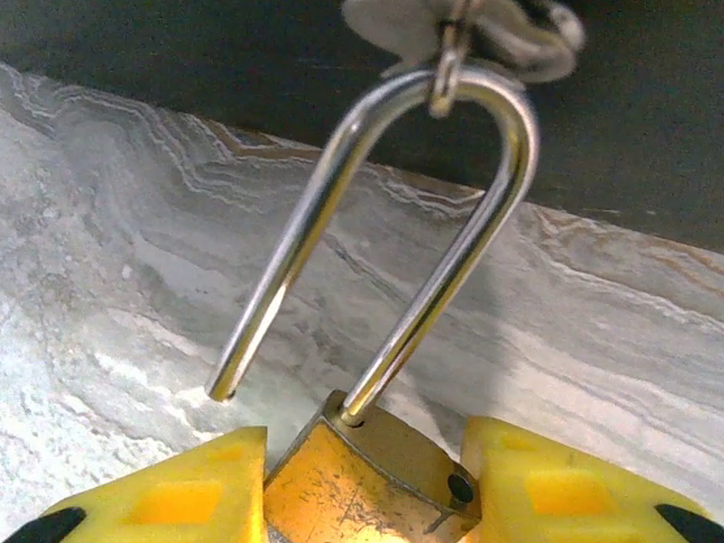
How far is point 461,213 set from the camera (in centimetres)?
10.4

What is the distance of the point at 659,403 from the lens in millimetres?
94

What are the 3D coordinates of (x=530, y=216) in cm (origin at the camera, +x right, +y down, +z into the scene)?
(3.4, -1.1, 10.2)

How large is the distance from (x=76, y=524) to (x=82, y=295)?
6.3 cm

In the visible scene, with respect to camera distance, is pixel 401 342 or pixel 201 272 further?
pixel 201 272

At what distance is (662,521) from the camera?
0.061m

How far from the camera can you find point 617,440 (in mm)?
94

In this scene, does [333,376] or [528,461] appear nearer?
[528,461]

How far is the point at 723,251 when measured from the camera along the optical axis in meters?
0.093

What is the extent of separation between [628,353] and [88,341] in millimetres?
111

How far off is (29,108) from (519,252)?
11.9 cm

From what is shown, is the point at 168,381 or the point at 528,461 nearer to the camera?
the point at 528,461

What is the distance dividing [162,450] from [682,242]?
4.37 inches

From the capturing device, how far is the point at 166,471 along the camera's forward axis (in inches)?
2.96

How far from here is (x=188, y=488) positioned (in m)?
0.072

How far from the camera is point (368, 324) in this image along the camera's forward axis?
0.339 feet

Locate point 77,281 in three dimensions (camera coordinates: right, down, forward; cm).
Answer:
(-6.4, 0.2, 11.4)
